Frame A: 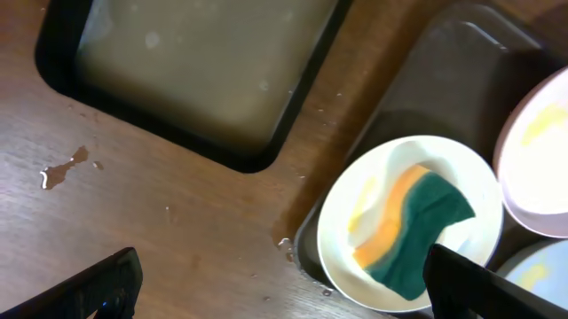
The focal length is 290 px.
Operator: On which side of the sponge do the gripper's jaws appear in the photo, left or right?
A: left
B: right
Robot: A
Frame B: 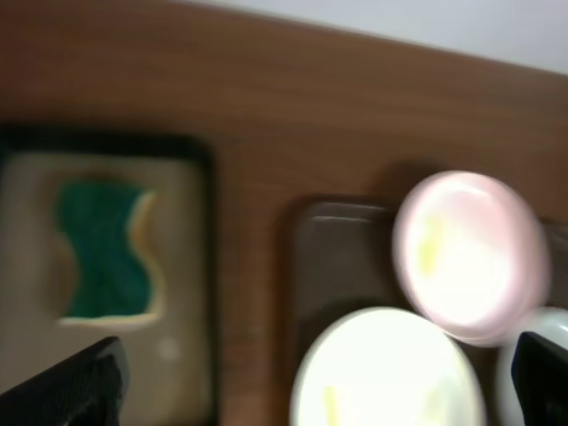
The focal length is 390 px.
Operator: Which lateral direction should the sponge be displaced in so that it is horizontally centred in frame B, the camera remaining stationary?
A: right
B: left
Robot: A
